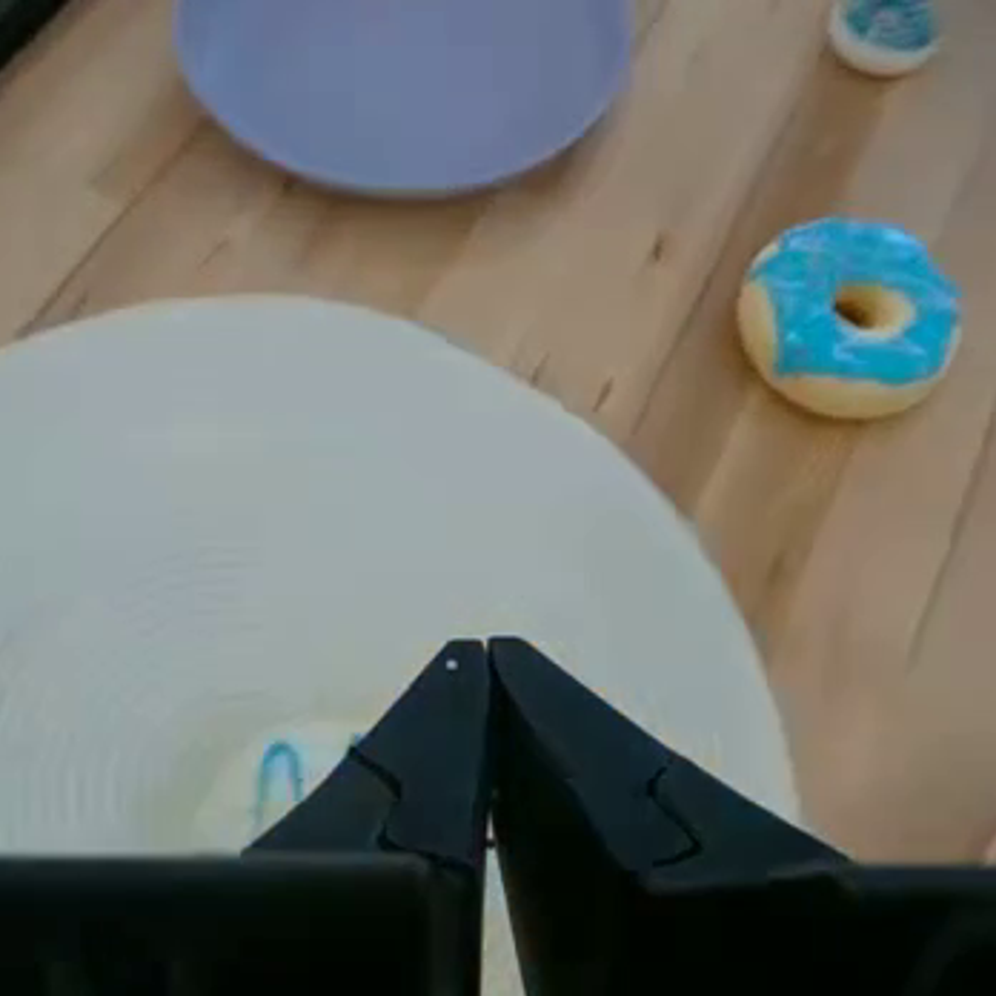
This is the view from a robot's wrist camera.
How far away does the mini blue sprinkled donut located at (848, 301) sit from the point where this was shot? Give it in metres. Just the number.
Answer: 0.355
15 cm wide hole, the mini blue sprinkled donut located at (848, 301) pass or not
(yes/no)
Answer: Yes.
